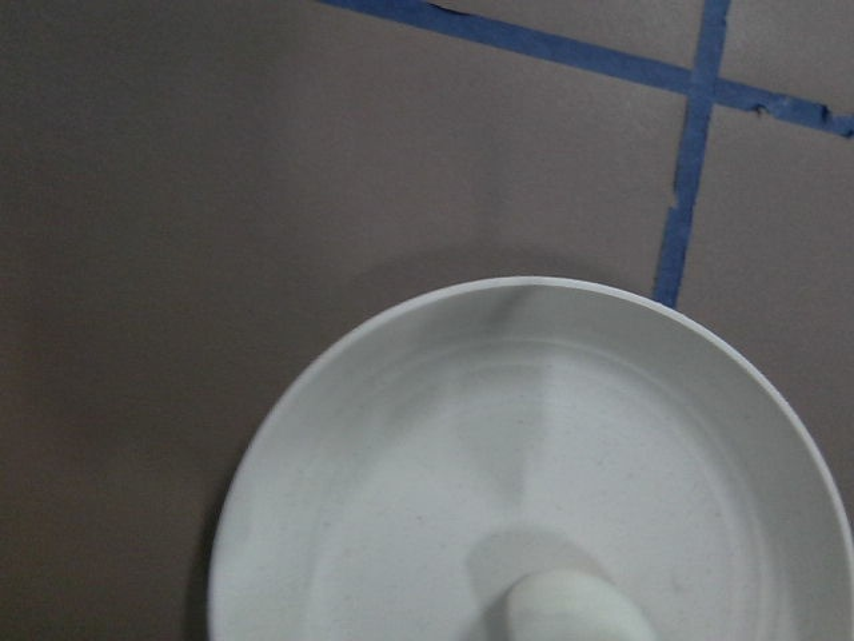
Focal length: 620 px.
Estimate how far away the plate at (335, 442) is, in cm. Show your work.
Actual size ≈ 19.2 cm
Opposite edges: (243, 458), (822, 458)
Apparent size = 822 − 243 = 579 px
Distance = focal length × actual size ÷ apparent size = 620 × 19.2 ÷ 579 = 20.6 cm
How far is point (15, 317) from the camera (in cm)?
21.2
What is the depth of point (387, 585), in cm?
21.2
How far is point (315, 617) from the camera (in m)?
0.209
